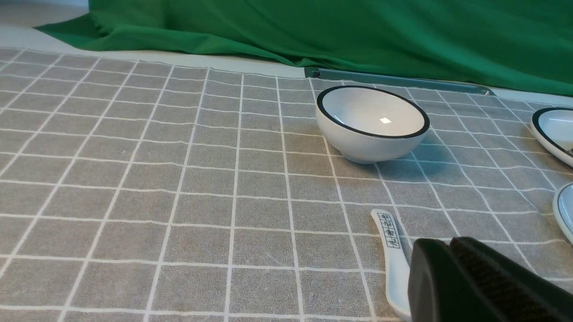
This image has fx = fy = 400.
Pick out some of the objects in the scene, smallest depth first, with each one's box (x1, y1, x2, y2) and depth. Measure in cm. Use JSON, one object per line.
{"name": "white spoon", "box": [371, 209, 411, 322], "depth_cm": 29.8}
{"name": "white bowl", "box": [316, 86, 429, 164], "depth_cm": 44.6}
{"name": "white bowl", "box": [530, 108, 573, 167], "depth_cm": 53.2}
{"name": "green cloth", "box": [37, 0, 573, 95], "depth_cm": 63.6}

